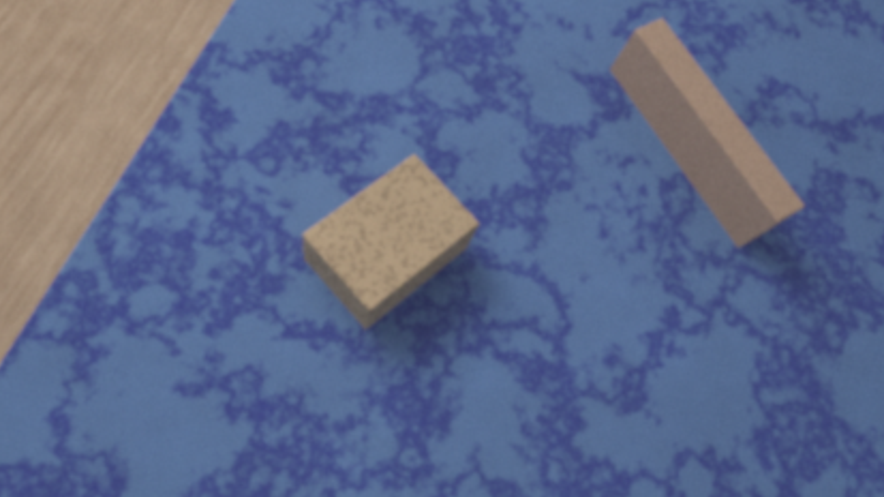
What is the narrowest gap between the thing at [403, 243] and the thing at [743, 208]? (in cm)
16.3
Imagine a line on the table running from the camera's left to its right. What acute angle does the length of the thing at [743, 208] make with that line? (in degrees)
59
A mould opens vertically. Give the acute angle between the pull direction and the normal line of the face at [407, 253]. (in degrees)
0
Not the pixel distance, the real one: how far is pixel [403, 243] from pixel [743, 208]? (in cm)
22.0
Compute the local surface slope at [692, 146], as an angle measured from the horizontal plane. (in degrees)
90
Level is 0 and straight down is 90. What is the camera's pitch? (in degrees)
65
